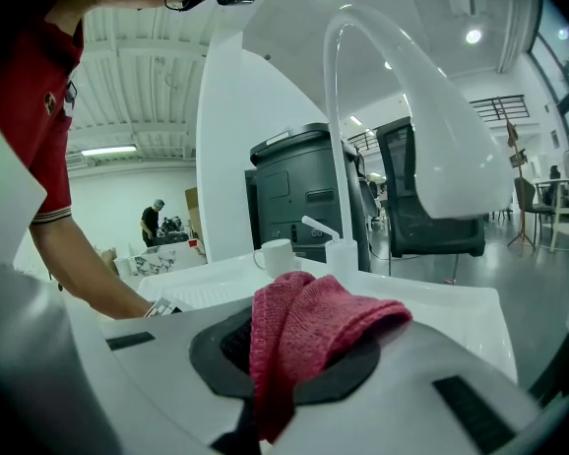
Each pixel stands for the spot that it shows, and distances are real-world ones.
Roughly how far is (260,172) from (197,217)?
4.007 ft

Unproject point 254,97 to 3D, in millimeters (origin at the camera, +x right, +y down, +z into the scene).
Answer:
(-450, -1866, 1684)

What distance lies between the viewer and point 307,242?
68.7 centimetres

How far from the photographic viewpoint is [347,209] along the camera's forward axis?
0.733ft

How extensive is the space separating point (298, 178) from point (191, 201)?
4.973ft

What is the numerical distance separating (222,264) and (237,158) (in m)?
0.591

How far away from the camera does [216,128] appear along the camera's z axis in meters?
0.691

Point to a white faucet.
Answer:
[420,127]

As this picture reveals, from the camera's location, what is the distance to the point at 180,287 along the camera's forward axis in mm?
409

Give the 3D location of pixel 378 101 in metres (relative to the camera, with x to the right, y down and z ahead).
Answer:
(3.068, -4.095, 3.407)

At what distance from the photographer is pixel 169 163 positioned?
9.518ft

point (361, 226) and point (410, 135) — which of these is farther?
point (361, 226)

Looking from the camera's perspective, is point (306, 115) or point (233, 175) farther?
point (306, 115)

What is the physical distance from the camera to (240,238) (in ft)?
2.672

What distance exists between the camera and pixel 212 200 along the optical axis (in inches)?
28.20

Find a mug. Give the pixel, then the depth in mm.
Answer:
(276,256), 387 mm

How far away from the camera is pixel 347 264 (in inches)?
9.06

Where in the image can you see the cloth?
(313,324)

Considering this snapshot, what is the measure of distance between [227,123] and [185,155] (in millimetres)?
3215

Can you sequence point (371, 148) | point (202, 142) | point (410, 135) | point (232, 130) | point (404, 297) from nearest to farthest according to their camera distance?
1. point (404, 297)
2. point (410, 135)
3. point (202, 142)
4. point (232, 130)
5. point (371, 148)
